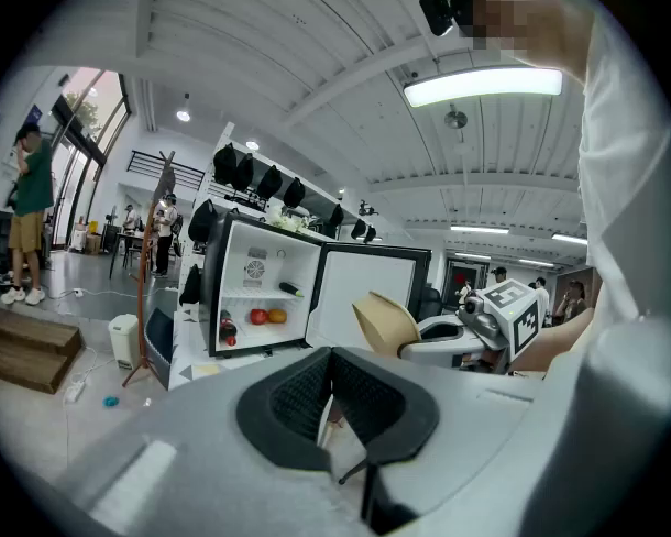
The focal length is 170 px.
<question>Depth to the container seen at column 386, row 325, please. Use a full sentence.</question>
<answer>In camera coordinates, the container seen at column 386, row 325 has a depth of 8.0 inches.</answer>
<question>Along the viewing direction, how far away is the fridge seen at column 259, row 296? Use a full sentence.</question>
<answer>The depth of the fridge seen at column 259, row 296 is 22.5 inches.</answer>
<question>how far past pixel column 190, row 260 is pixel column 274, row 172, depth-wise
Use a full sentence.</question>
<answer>Pixel column 274, row 172 sits deeper in the scene than pixel column 190, row 260, by 10.5 inches.</answer>
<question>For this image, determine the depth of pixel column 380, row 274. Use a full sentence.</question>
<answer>From where the picture was taken, pixel column 380, row 274 is about 20.9 inches away.</answer>
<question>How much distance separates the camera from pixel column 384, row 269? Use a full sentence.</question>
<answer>The photo places pixel column 384, row 269 at a depth of 20.6 inches.</answer>
